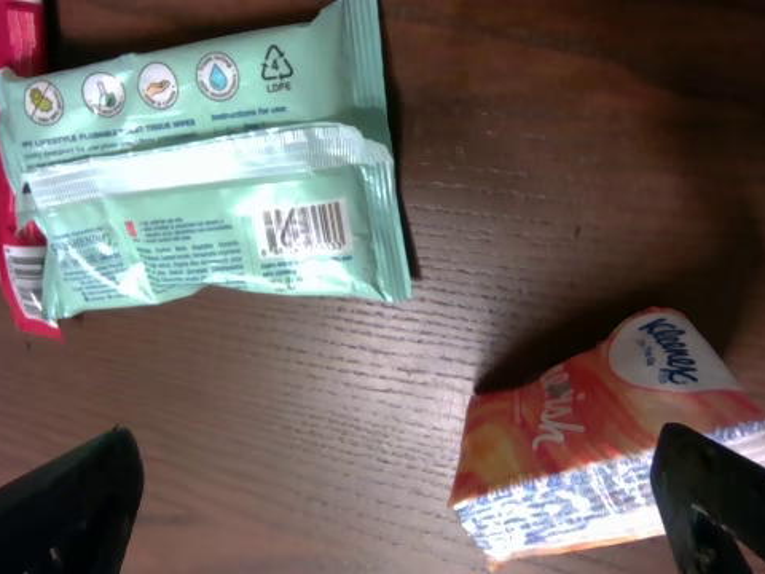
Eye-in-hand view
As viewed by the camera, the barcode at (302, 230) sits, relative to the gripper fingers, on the left.
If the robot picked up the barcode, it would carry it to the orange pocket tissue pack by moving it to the right in the frame.
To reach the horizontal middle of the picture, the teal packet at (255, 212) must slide right.
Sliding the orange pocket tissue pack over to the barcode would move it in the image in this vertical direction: up.
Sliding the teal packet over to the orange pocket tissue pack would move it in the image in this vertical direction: down.
